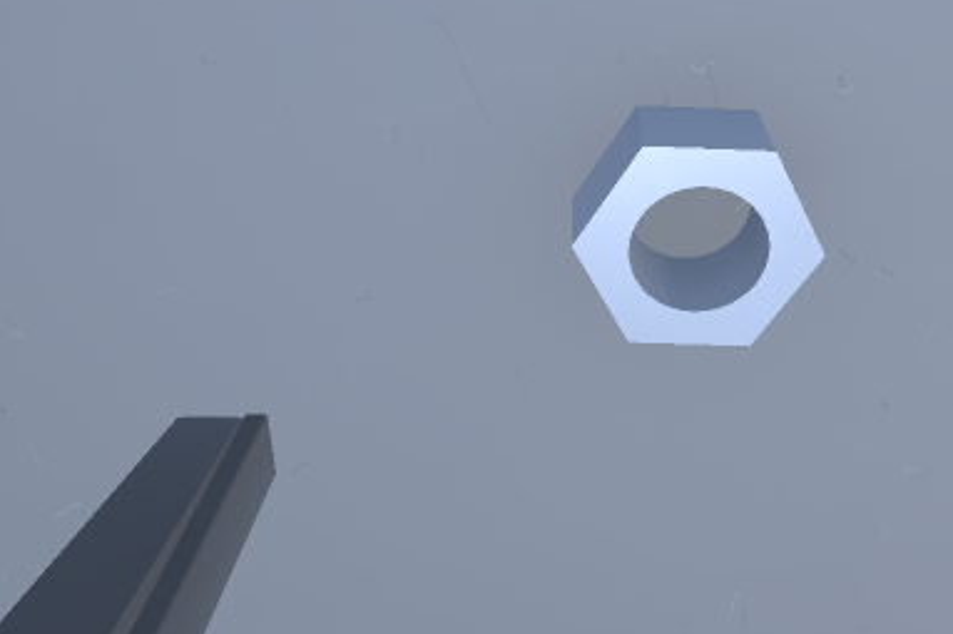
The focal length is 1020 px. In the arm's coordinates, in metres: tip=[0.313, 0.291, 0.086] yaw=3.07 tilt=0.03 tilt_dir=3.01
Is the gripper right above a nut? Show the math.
Nut: pixel (707, 282)
Going straight down, the gripper lands at: (651, 223)
Offset right in the picture: about 0.008 m
Offset up in the picture: about -0.005 m
Picture right, in the arm's axes = (cos(yaw), sin(yaw)) = (cos(3.07), sin(3.07)) = (-0.997, 0.072)
Picture up, in the arm's axes = (-sin(yaw), cos(yaw)) = (-0.072, -0.997)
Move = offset right * picture right + offset up * picture up = 0.008 * (-0.997, 0.072) + (-0.005) * (-0.072, -0.997) = (-0.008, 0.006) m
Target = tip + move = (0.313, 0.291) + (-0.008, 0.006) = (0.305, 0.297) m
Distance to move = sqrt((-0.008)^2 + 0.006^2) = 0.010 m
Lined up (within 0.02 m)? 0.010 < 0.02, so yes
